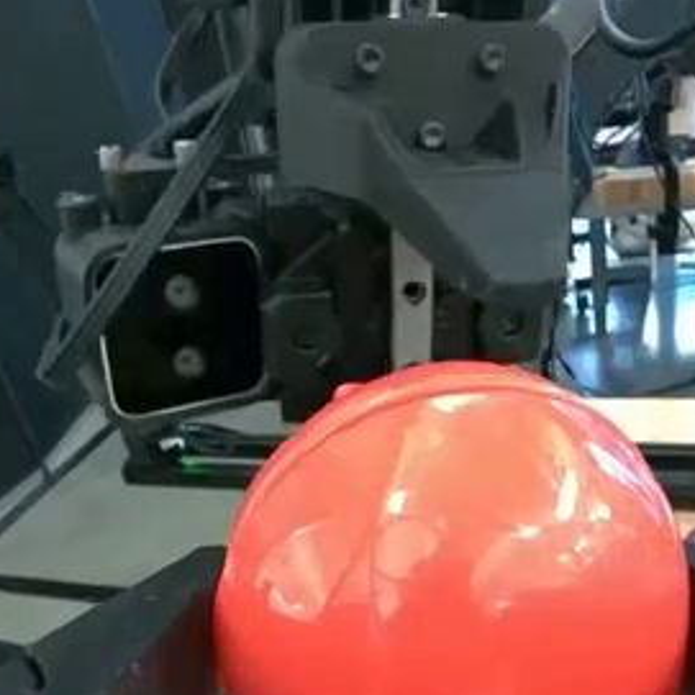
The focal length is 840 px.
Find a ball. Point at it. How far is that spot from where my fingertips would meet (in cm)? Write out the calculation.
Where the fingertips would meet: at (463, 588), depth ~ 10.9 cm
Ball: at (452, 598), depth ~ 8.2 cm
Ahead = object depth - fingertip depth = 8.2 - 10.9 = -2.7 cm
Right of the fingertips ~ -0.4 cm
Down from the fingertips ~ -0.4 cm
Distance = sqrt(ahead**2 + right**2 + down**2) = sqrt((-2.7)**2 + (-0.4)**2 + (-0.4)**2) = 2.8 cm
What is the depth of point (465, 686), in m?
0.082
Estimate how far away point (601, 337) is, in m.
2.783
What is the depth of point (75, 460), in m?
2.829
